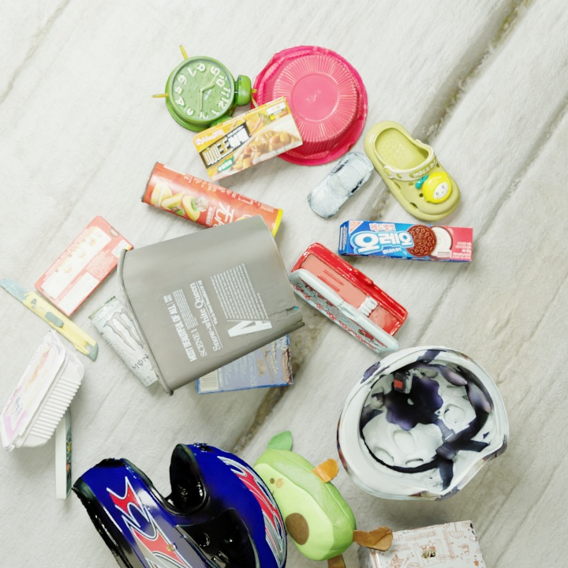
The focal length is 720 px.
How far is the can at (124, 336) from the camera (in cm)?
114.2
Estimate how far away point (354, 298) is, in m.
1.094
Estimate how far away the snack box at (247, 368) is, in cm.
117.2
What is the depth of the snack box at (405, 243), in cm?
116.6
